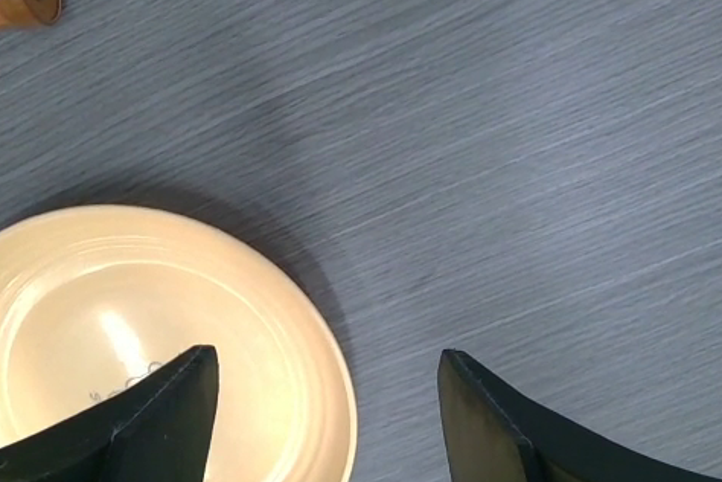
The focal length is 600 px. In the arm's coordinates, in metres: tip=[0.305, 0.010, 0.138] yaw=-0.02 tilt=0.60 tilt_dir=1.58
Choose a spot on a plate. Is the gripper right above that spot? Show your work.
Plate: pixel (75, 302)
Where the gripper would land: (336, 253)
Gap right in the image ≈ -0.113 m
Gap up in the image ≈ -0.019 m
Image right, in the arm's axes = (cos(yaw), sin(yaw)) = (cos(-0.02), sin(-0.02)) = (1.000, -0.020)
Image up, in the arm's axes = (-sin(yaw), cos(yaw)) = (0.020, 1.000)
Move = gap right × image right + gap up × image up = -0.113 × (1.000, -0.020) + (-0.019) × (0.020, 1.000) = (-0.113, -0.017) m
Goal = tip + move = (0.305, 0.010) + (-0.113, -0.017) = (0.192, -0.007) m
Length of the move = √((-0.113)² + (-0.017)²) = 0.114 m
Lined up (within 0.02 m)? 0.114 ≥ 0.02, so no
